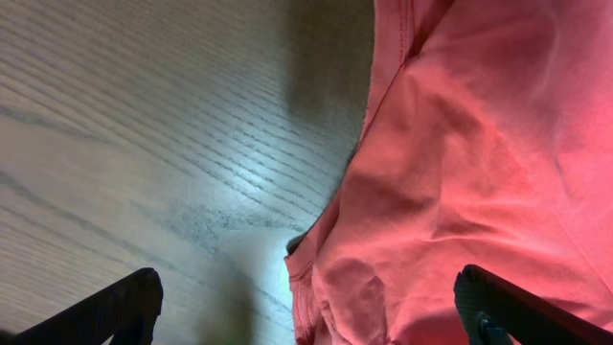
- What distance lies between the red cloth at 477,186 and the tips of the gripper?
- 12.5 cm
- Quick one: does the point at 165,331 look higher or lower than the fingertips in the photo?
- lower
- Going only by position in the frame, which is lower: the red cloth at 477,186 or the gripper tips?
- the gripper tips
